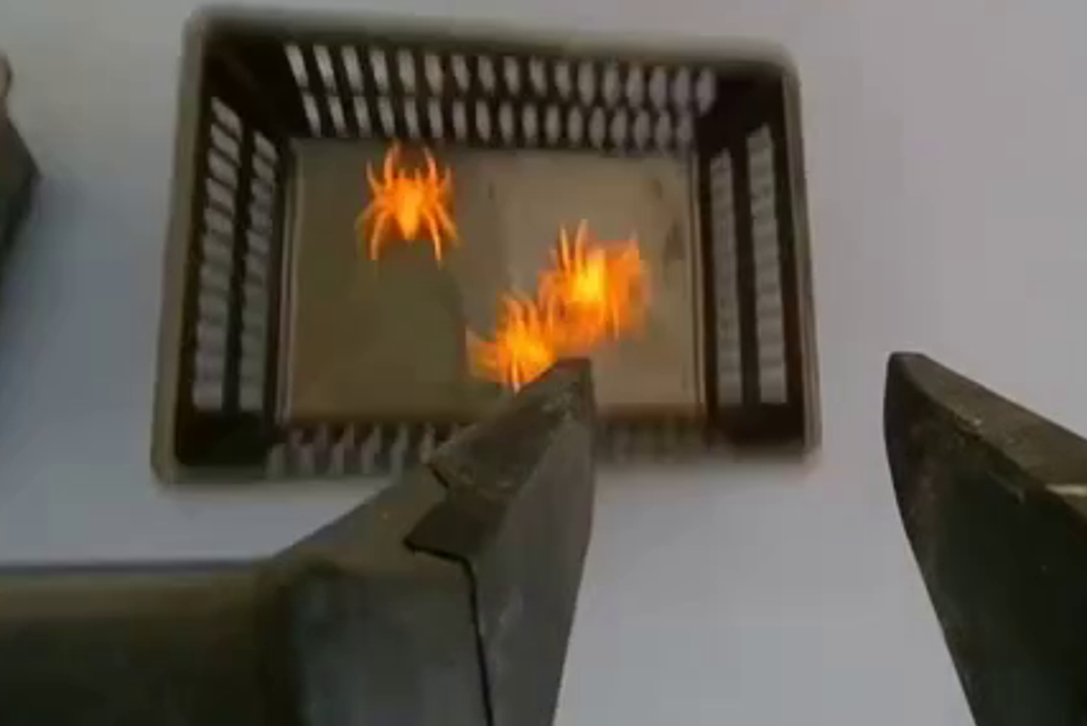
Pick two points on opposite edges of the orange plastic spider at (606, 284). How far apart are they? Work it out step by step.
True span ≈ 3.2 cm
Edge pixels: (540, 284), (645, 284)
Span in the image = 645 - 540 = 105 px
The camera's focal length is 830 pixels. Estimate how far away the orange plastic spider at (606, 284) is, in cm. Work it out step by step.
Distance = focal length × true span / span in the image = 830 × 3.2 / 105 = 25.3 cm
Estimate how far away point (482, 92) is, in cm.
23.0
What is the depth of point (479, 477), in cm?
7.2
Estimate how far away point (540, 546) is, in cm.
7.5
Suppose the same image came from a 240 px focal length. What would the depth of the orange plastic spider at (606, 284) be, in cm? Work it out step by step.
Distance = focal length × true span / span in the image = 240 × 3.2 / 105 = 7.3 cm
